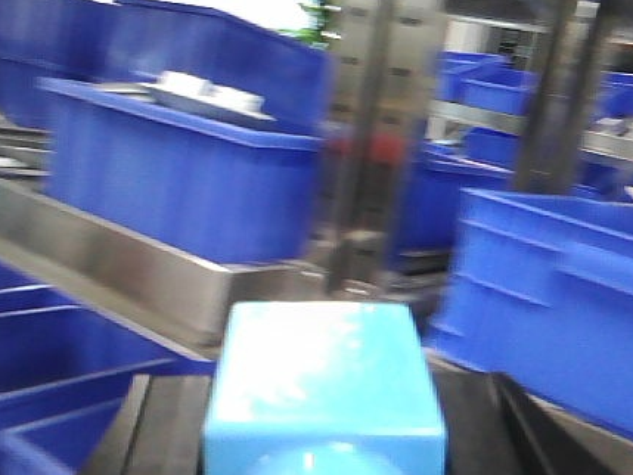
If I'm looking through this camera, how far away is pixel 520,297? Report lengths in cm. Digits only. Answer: 66
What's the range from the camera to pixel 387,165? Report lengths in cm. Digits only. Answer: 81
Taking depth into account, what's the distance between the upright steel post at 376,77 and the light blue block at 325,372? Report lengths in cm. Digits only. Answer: 73
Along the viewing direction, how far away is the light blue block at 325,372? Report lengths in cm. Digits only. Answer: 10
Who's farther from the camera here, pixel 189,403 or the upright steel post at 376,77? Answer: upright steel post at 376,77
